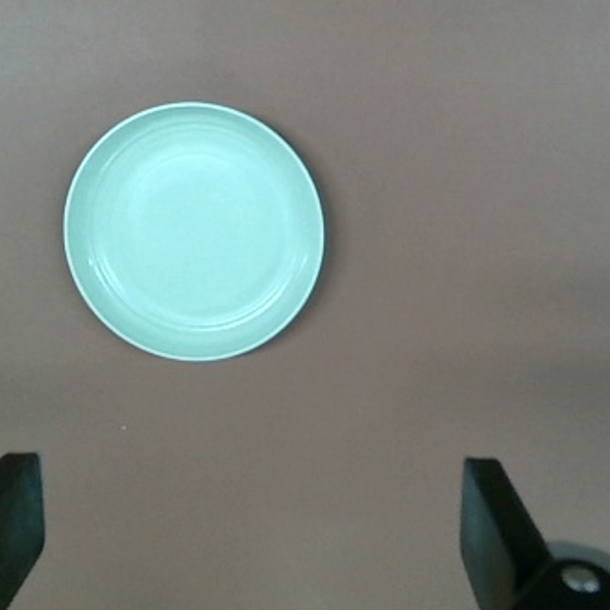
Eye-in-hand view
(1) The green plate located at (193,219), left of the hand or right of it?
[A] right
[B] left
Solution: [B] left
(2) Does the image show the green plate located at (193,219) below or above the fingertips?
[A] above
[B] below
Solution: [A] above
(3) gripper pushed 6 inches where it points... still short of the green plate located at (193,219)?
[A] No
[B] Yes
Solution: [B] Yes
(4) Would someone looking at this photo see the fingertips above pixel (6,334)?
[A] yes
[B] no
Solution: [B] no
